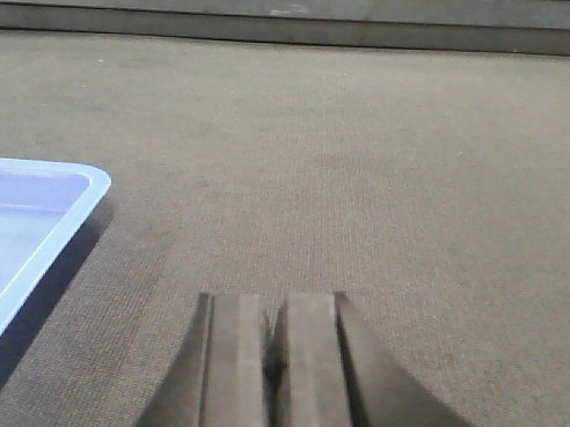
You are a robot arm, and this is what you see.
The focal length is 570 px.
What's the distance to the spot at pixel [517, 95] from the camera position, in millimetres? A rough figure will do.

Relative to the camera, the spot at pixel [517, 95] sits at a depth of 730 mm.

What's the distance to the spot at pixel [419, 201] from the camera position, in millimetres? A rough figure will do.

Relative to the camera, the spot at pixel [419, 201] sits at a depth of 474 mm.

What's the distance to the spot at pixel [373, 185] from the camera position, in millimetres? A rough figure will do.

Relative to the camera, the spot at pixel [373, 185] sits at a depth of 498 mm.

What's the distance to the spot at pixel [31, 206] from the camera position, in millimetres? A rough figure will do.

Relative to the camera, the spot at pixel [31, 206] sits at a depth of 428 mm.

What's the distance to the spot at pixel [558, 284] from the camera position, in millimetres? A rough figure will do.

Relative to the camera, the spot at pixel [558, 284] sits at a depth of 379 mm.

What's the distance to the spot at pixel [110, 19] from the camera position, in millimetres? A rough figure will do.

Relative to the camera, the spot at pixel [110, 19] sits at a depth of 915 mm.

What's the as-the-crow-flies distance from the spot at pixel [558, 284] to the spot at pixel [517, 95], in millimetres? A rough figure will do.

The direct distance between the spot at pixel [558, 284] and the spot at pixel [517, 95] works out to 418 mm.

